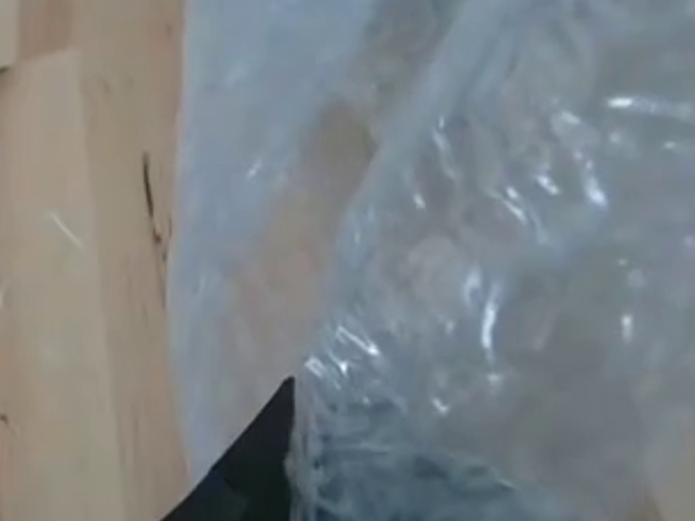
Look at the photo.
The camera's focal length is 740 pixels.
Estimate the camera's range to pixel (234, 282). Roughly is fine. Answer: Close to 148 mm.
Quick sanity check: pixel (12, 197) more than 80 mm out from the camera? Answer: Yes.
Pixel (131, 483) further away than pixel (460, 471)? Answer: Yes.
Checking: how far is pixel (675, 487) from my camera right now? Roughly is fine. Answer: 125 mm or so.
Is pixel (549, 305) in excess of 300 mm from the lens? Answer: No.
